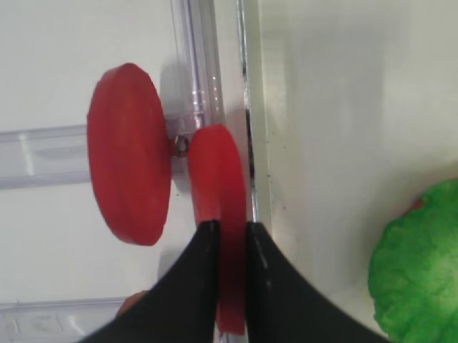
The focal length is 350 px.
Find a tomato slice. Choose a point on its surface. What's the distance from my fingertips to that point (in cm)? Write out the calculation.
Where the fingertips would meet: at (232, 236), depth ~ 12.1 cm
Tomato slice: at (127, 141), depth ~ 13.2 cm
Forward = object depth - fingertip depth = 13.2 - 12.1 = 1.1 cm
Right of the fingertips ~ -3.9 cm
Down from the fingertips ~ -3.3 cm
Straight-line distance = sqrt(forward**2 + right**2 + down**2) = sqrt(1.1**2 + (-3.9)**2 + (-3.3)**2) = 5.2 cm
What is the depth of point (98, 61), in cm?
19.5
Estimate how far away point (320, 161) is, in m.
0.200
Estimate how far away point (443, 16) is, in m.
0.176
